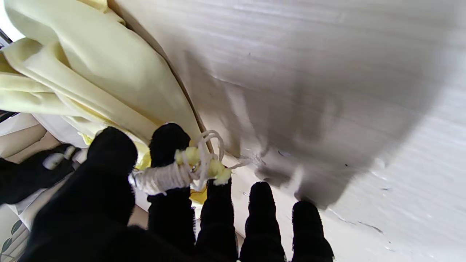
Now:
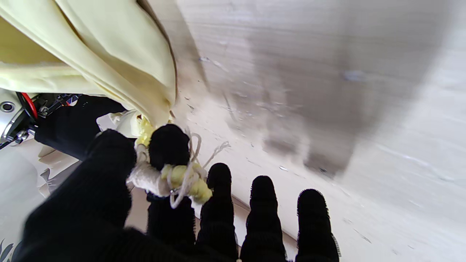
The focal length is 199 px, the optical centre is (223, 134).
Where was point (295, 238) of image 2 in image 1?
hidden
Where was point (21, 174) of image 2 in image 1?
out of view
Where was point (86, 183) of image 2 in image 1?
on the gripper
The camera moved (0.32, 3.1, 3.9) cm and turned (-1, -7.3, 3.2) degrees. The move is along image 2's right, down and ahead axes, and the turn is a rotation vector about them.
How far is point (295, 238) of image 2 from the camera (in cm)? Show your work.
Same point in image 1: hidden, so can't triangulate
Estimated depth ≈ 40.0 cm
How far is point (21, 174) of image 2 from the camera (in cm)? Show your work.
Same point in image 1: out of view, so can't triangulate
Estimated depth ≈ 68.0 cm
